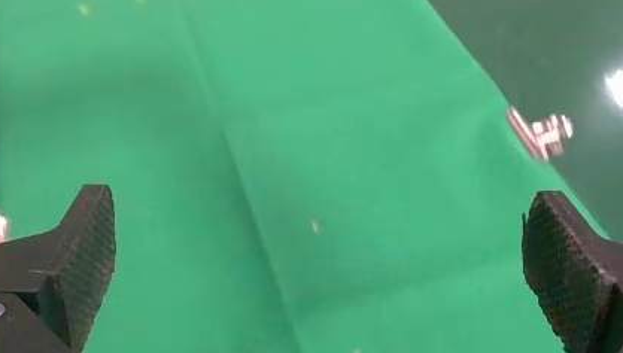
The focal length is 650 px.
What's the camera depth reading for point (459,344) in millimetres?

Around 576 millimeters.

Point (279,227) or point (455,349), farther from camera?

Point (279,227).

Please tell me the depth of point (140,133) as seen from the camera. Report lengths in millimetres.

Around 777 millimeters.

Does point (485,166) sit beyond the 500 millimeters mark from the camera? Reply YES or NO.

YES.

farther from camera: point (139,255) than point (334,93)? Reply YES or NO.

NO.

